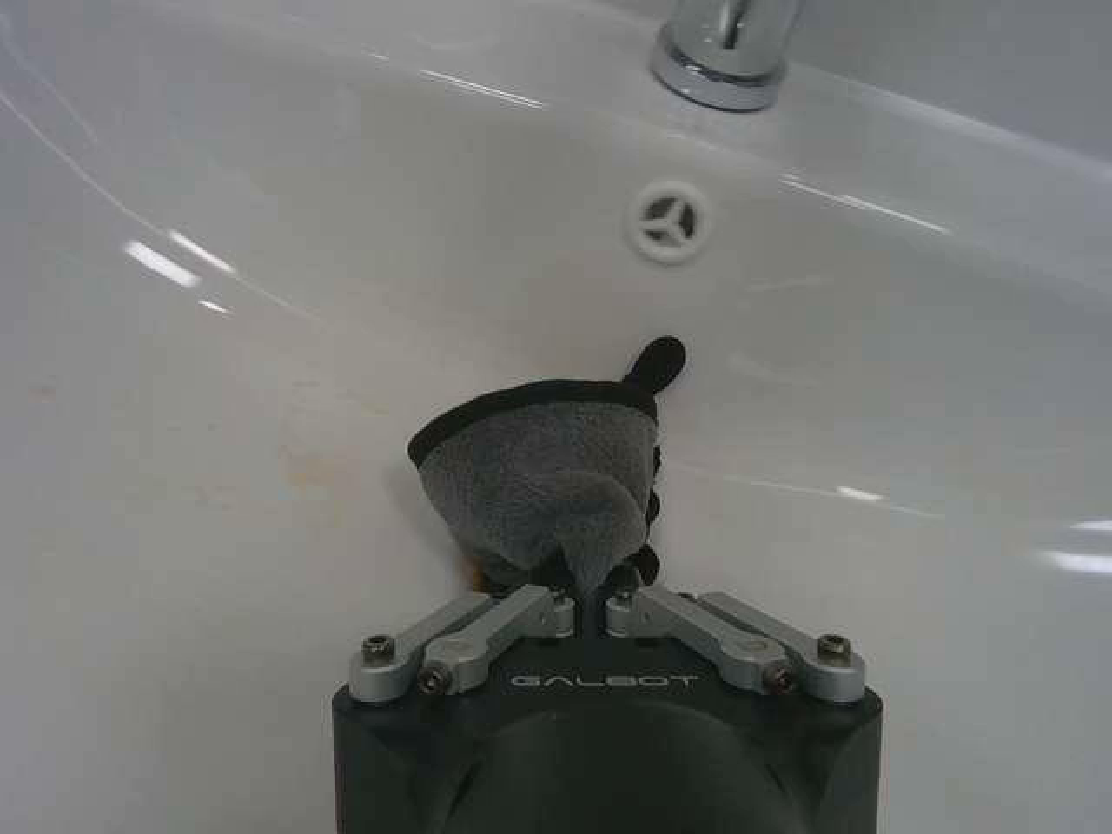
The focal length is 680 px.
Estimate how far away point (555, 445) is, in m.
0.183
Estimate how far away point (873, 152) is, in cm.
23.1
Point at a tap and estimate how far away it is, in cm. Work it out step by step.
Position in the image: (728, 39)
Endpoints: (652, 55), (786, 55)
Size in pixels = 786 - 652 = 134 px
True size ≈ 4.6 cm
Depth = focal length × true size / size in pixels = 680 × 4.6 / 134 = 23.3 cm
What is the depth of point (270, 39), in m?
0.220
